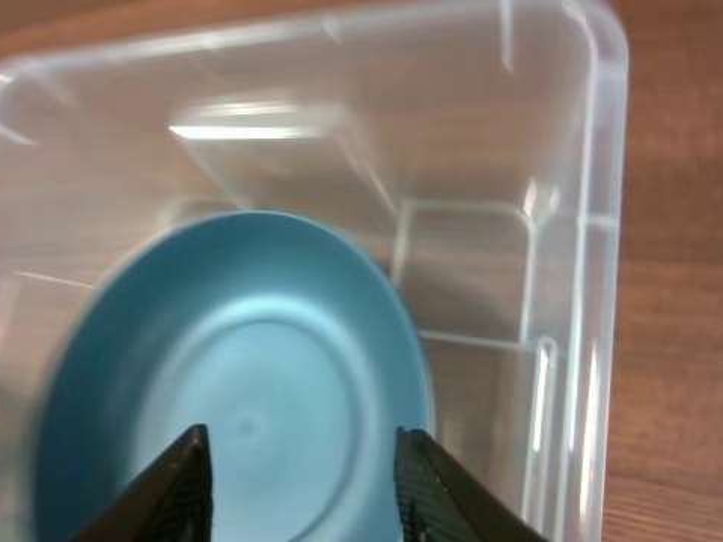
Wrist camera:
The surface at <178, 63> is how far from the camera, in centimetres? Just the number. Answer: 20.3
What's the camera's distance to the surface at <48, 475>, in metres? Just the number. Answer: 0.206
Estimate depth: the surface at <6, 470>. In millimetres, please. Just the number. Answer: 324
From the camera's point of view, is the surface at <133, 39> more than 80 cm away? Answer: No.
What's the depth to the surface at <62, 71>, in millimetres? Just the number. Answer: 219
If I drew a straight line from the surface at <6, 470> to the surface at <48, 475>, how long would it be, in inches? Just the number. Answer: 6.7
